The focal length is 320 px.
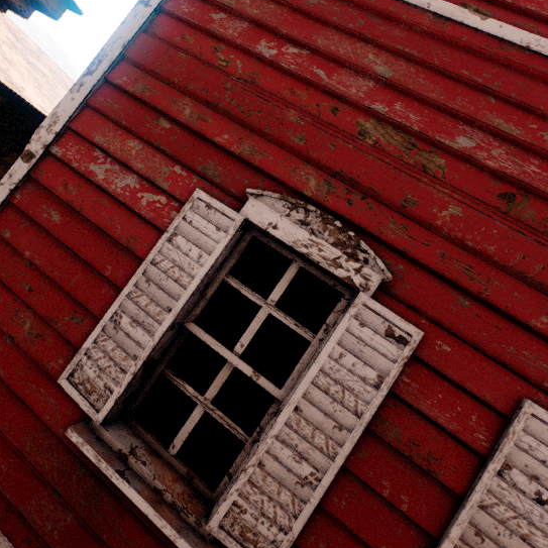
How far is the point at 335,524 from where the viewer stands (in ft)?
5.28

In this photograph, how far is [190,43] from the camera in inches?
85.6

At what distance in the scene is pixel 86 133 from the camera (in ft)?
7.09

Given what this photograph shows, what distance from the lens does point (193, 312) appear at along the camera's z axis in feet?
6.18

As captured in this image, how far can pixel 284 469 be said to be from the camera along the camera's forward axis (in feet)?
5.28

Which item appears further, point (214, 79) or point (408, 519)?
point (214, 79)

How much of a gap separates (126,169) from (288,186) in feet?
3.56

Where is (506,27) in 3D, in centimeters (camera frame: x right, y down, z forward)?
(136, -145, 184)

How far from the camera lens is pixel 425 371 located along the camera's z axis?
1.65 metres

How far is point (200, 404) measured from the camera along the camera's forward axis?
1.87 metres

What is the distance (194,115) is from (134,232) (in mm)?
854

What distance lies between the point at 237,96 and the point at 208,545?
2478 mm

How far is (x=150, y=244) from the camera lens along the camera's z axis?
1970mm

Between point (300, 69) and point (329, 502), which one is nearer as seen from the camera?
point (329, 502)

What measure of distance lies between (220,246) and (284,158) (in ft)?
2.18

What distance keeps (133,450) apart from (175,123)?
196 cm

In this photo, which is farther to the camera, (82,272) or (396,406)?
(82,272)

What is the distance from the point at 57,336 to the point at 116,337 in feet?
1.44

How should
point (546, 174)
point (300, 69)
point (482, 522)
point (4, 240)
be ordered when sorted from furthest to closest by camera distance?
point (4, 240) → point (300, 69) → point (546, 174) → point (482, 522)

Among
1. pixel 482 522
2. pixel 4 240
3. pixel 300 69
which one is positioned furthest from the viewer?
pixel 4 240

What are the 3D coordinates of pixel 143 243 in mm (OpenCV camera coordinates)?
(-801, -191, 1976)

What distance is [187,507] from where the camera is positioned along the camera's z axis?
166cm

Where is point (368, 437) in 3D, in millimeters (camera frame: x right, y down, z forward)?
(469, 805, 1642)
